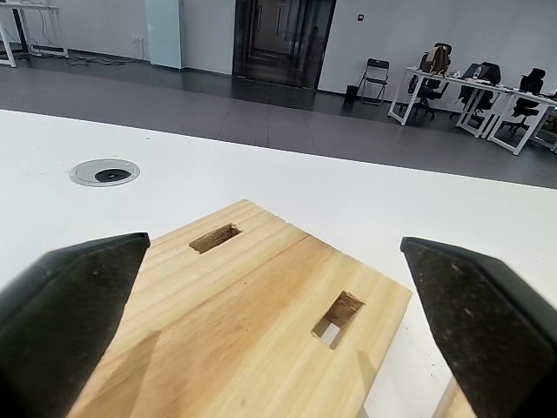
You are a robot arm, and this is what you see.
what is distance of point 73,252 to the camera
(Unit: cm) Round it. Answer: 7 cm
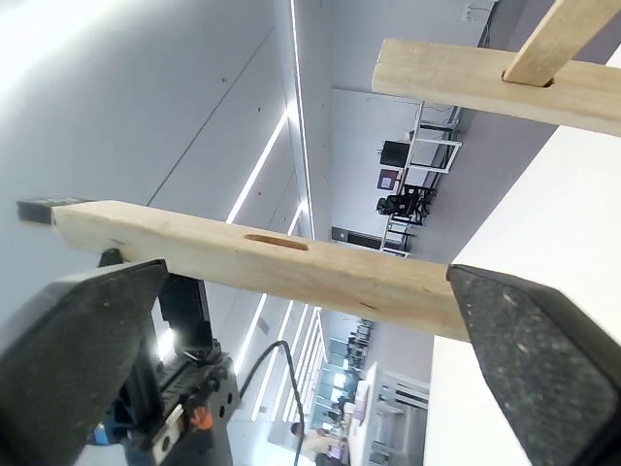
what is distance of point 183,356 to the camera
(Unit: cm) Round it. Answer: 21 cm
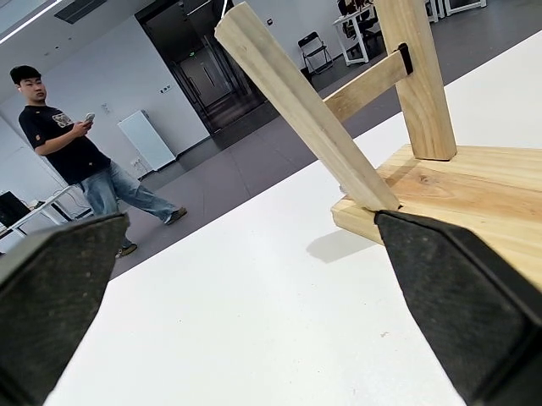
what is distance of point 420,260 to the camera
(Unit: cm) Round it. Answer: 7 cm
